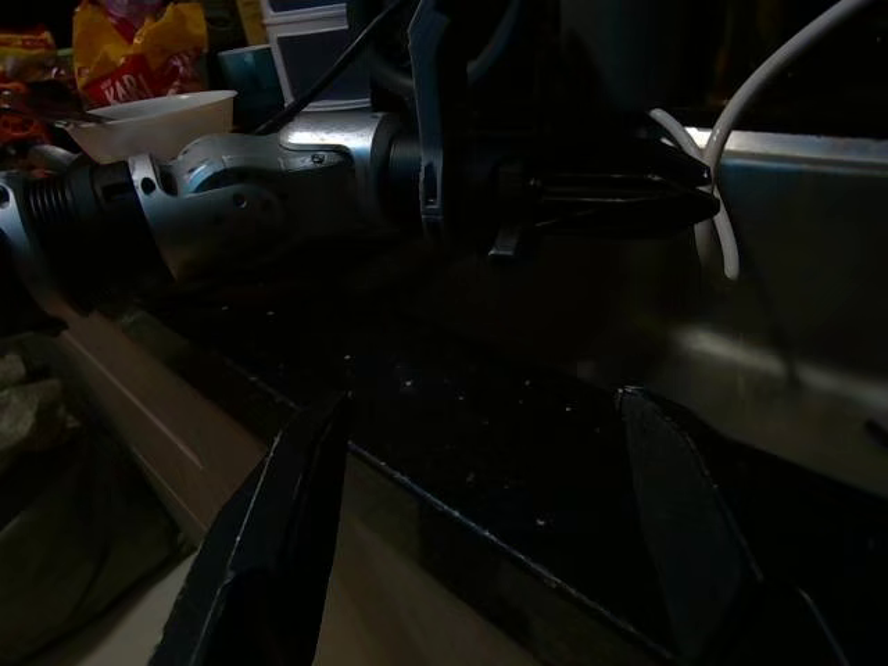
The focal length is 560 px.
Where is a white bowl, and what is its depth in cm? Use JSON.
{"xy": [158, 125], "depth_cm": 46.3}
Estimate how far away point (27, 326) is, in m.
0.232
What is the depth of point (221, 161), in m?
0.230
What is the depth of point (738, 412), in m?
0.481
